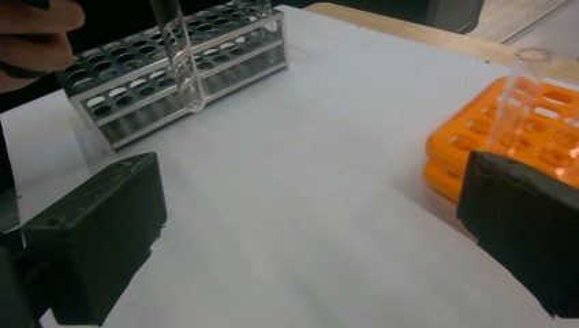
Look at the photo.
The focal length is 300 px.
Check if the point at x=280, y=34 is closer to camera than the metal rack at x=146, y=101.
No.
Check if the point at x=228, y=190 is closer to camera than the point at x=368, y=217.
No.
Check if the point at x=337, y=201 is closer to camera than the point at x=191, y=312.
No.
